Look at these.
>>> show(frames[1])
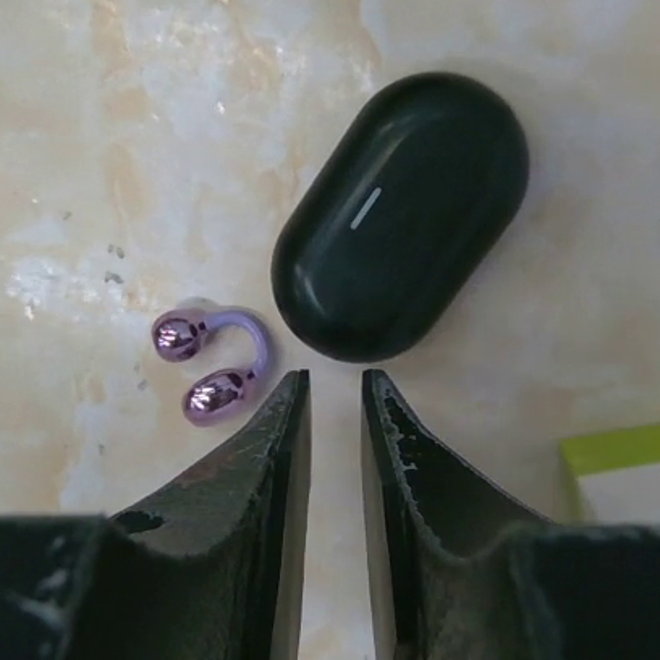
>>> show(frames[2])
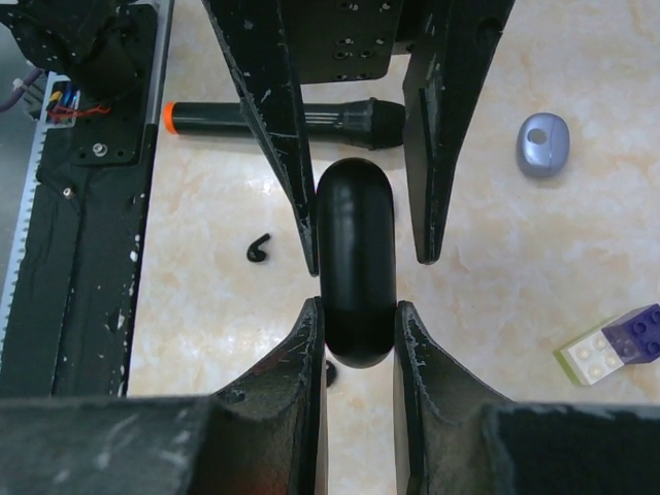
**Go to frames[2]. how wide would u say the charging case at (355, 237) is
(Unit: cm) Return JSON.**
{"answer_cm": 2.3}

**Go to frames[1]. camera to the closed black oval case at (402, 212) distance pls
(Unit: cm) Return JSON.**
{"answer_cm": 14.1}

